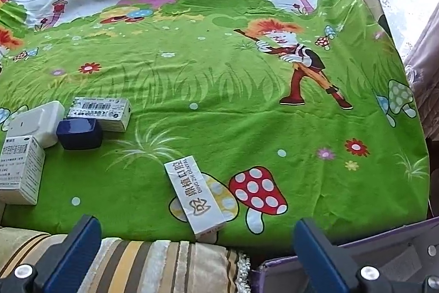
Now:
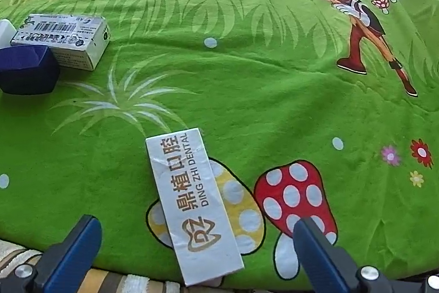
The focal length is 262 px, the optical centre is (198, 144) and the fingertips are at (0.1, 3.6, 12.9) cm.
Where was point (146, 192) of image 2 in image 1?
[167, 194]
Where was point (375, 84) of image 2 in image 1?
[312, 109]
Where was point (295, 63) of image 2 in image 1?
[250, 108]
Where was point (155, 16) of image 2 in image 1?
[157, 93]
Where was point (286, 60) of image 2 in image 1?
[243, 108]
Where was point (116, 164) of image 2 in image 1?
[148, 182]
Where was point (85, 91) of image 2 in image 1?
[122, 144]
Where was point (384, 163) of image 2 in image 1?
[320, 159]
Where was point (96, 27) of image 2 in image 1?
[124, 105]
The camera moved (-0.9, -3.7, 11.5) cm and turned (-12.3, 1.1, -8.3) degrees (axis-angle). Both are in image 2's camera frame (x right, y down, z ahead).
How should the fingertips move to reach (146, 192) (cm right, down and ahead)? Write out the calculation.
In image 1: (167, 194)
Lens distortion: small
Without the rotation = (167, 194) rotated by (12.3, -1.1, 8.3) degrees = (160, 132)
Parallax in y = 132 − 192 = -60 px
Pixels from centre = 132 − 144 = -12 px
Depth = (focal length × move down − pixels from centre × move ahead) / parallax = (262 × (-3.7) − (-12) × 11.5) / (-60) = (-969.4 − (-138)) / (-60) = -831.4 / (-60) = 13.9 cm
Right of the camera = (x − centre x) × depth / focal length = (146 − 198) × 13.9 / 262 = -2.8 cm
Down from the camera = (y − centre y) × depth / focal length = (192 − 144) × 13.9 / 262 = 2.5 cm
From the fingertips = (right, down, depth) − fingertips = (-2.8, 2.5, 13.9) − (0.1, 3.6, 12.9) = (-2.9, -1.1, 1.0) cm
Between the fingers? maybe
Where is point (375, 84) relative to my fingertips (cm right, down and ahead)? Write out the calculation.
In image 1: (312, 109)
Lens distortion: too large to triangulate
Estimated depth ≈ 20.0 cm
Right of the camera ≈ 16.6 cm
Down from the camera ≈ -5.6 cm
From the fingertips = (right, down, depth) − fingertips = (16.6, -5.6, 20.0) − (0.1, 3.6, 12.9) = (16.5, -9.2, 7.1) cm
Between the fingers? no
